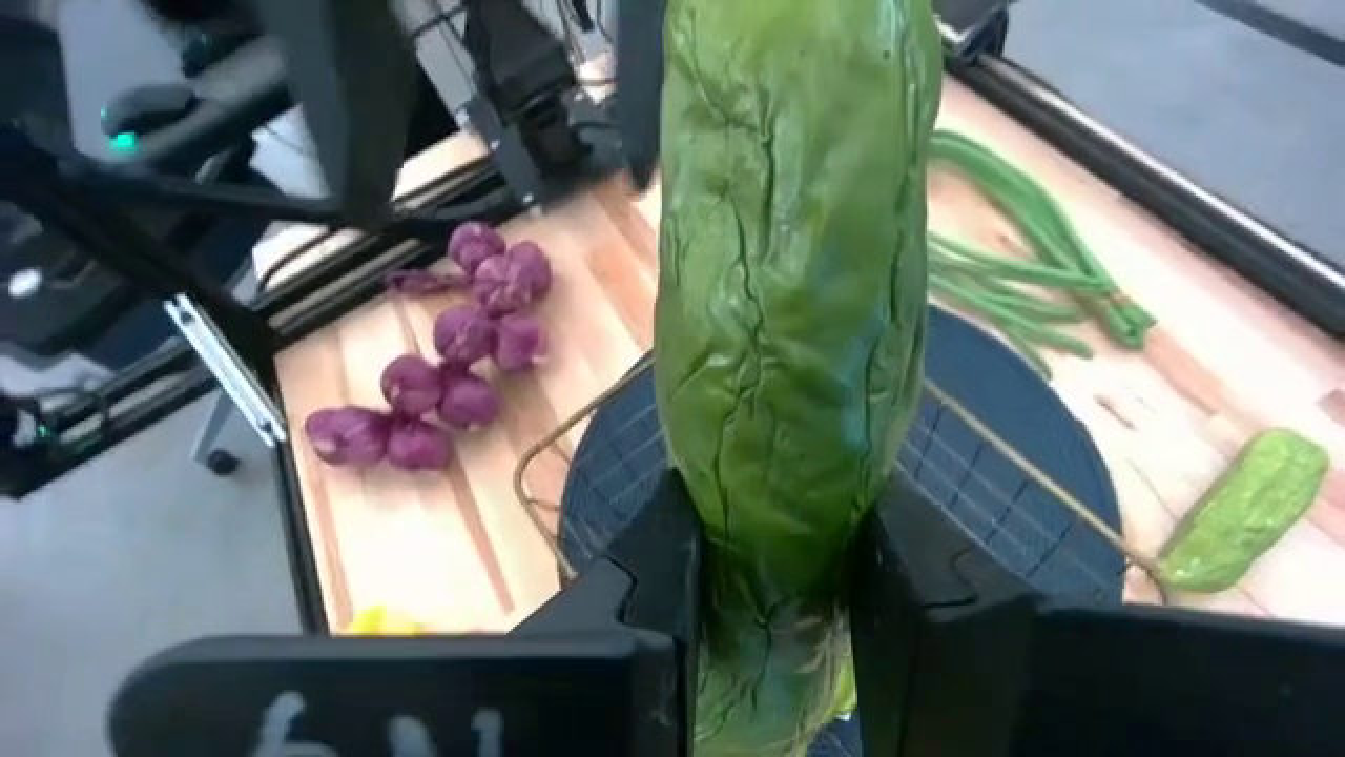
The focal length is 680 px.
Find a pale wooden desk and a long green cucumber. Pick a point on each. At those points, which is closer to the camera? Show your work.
Pale wooden desk: at (421, 524), depth ≈ 55.6 cm
Long green cucumber: at (799, 316), depth ≈ 7.4 cm
Depths: 7.4 < 55.6
Closer: long green cucumber
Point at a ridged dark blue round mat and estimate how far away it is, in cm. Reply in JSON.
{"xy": [1009, 430], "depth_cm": 47.7}
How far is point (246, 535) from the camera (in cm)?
158.0
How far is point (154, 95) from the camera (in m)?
0.867
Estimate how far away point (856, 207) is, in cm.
7.1
